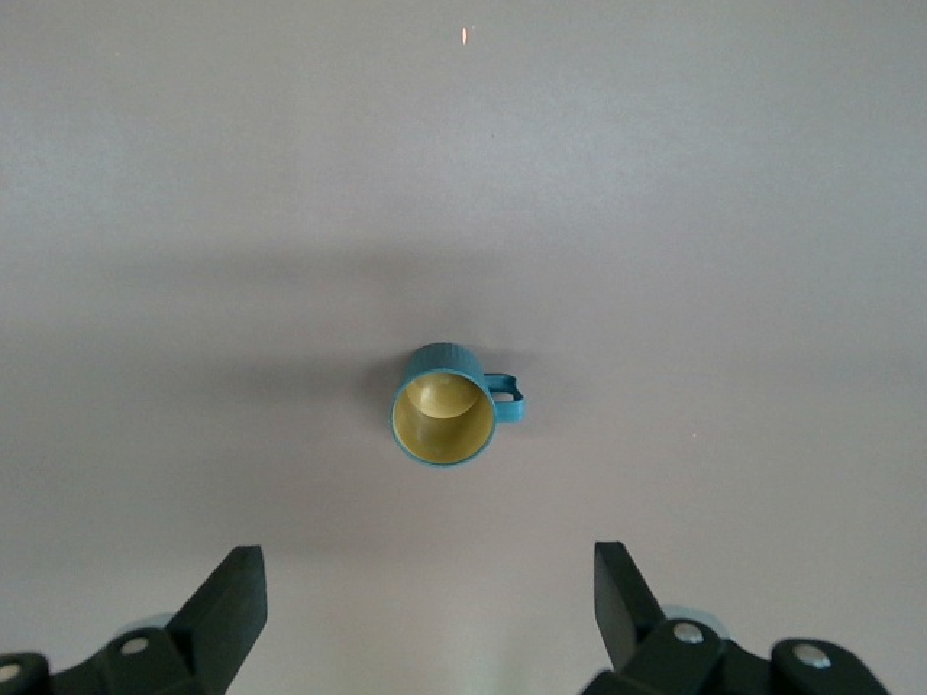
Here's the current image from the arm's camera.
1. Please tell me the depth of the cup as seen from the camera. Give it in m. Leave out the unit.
0.522
